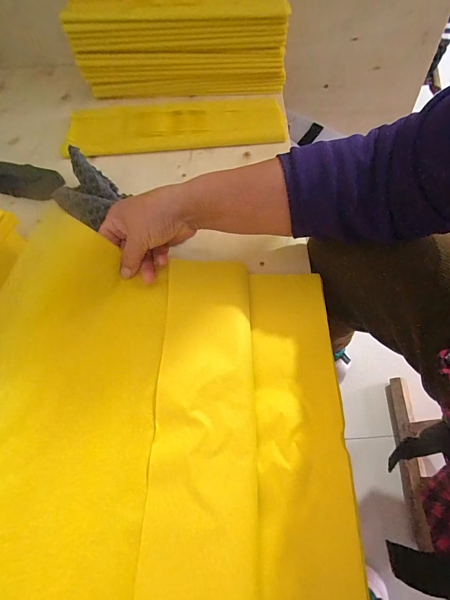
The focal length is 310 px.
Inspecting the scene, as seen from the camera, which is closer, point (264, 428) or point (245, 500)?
point (245, 500)

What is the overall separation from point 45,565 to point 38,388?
12.3cm

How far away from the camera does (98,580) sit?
8.69 inches

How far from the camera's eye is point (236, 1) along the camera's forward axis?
52.7cm

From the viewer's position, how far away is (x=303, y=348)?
0.320m

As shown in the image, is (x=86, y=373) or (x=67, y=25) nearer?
(x=86, y=373)

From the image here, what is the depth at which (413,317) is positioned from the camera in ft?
1.168

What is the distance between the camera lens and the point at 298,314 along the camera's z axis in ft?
1.118

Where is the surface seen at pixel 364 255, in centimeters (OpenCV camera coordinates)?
(16.3, -5.1, 34.5)

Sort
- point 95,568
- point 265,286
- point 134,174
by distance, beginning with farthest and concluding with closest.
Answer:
point 134,174, point 265,286, point 95,568

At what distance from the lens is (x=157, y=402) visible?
0.930 ft

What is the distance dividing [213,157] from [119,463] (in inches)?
17.97

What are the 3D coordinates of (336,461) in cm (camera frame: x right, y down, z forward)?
(9.6, 13.8, 25.0)

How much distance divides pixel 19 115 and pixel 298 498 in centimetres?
76.9

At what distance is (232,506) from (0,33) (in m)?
0.987

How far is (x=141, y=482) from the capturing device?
0.253 metres

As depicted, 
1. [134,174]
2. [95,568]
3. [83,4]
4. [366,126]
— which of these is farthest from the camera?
[366,126]

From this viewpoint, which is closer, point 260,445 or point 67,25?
point 260,445

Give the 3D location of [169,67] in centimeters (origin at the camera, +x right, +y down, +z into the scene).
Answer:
(-9.7, -42.8, 59.3)

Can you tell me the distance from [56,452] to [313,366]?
23.5 cm

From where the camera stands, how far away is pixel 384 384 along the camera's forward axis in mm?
692

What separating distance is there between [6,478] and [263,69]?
2.336 ft

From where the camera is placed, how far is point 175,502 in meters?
0.243
